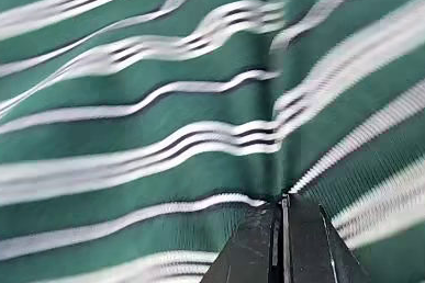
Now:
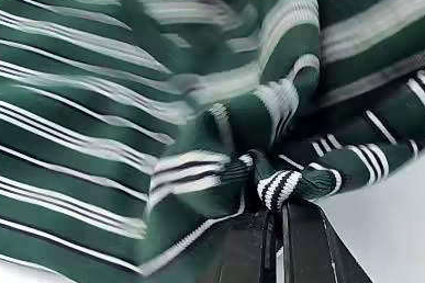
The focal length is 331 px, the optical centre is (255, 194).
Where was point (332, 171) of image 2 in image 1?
moved
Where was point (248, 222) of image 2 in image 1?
on the gripper
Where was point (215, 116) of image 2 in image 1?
moved
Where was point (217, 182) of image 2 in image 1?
moved
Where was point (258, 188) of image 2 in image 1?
moved
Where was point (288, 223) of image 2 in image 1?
on the gripper
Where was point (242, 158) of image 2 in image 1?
moved
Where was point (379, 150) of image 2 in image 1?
moved
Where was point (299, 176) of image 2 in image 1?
moved
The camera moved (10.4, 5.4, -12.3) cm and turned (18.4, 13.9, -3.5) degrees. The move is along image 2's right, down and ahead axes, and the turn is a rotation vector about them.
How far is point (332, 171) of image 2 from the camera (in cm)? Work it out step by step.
Match in image 1: it moved, so can't triangulate
Estimated depth: about 8.6 cm
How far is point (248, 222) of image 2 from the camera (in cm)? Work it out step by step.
Match in image 1: it moves with the camera, so can't triangulate
Estimated depth: about 7.8 cm
